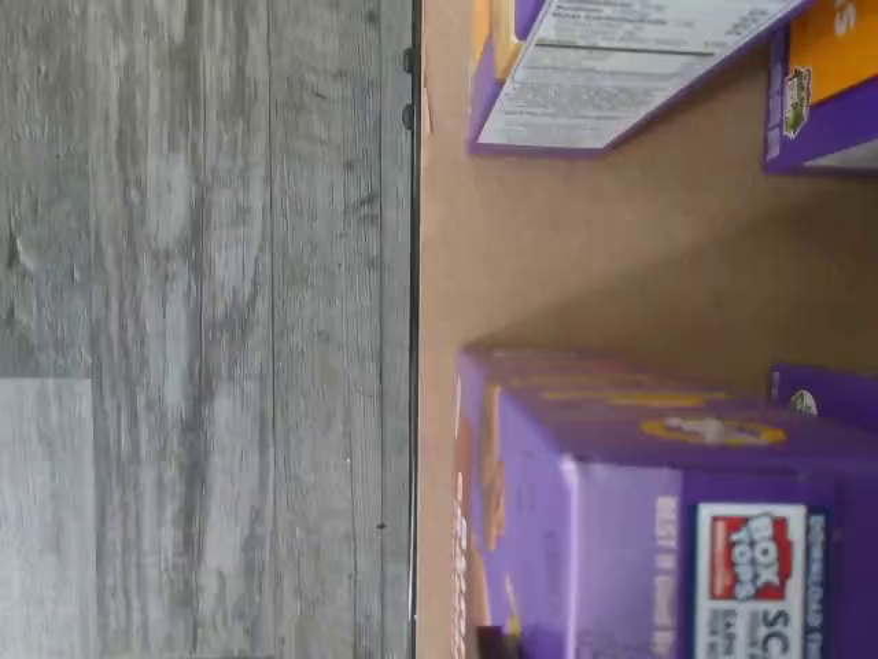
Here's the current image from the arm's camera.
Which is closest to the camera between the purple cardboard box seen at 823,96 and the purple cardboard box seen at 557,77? purple cardboard box seen at 557,77
